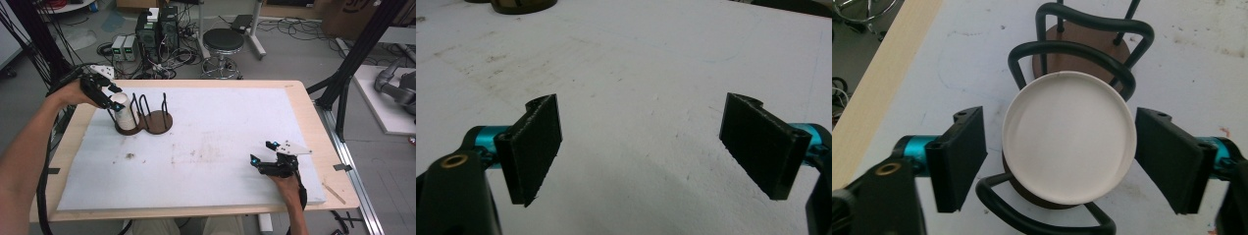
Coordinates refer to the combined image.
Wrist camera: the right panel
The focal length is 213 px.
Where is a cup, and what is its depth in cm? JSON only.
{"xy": [1068, 136], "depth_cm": 7.6}
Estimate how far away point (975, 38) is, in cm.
25.9
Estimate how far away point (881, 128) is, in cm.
23.8
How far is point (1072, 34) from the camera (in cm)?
23.9
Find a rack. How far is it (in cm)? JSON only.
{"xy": [1072, 54], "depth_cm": 9.0}
